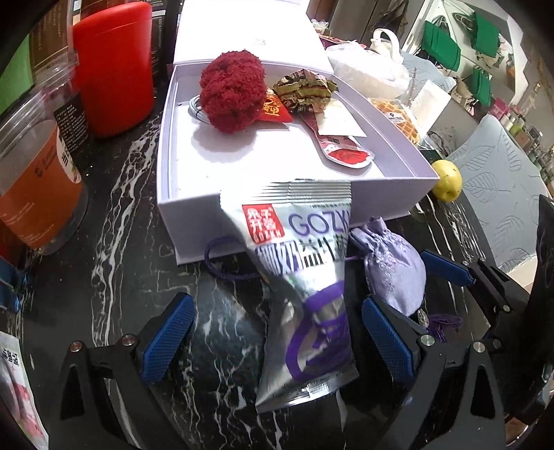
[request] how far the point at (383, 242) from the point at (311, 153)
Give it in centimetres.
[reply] Somewhere around 11.6 cm.
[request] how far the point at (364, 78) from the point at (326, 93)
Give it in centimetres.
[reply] Somewhere around 10.3 cm.
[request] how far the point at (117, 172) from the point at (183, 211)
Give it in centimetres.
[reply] Somewhere around 12.7 cm.
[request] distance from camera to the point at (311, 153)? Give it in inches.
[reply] It's about 7.9 in away.
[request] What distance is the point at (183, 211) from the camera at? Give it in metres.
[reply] Looks like 0.087 m.
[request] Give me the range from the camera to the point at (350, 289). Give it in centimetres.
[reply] That's 13.9 cm.
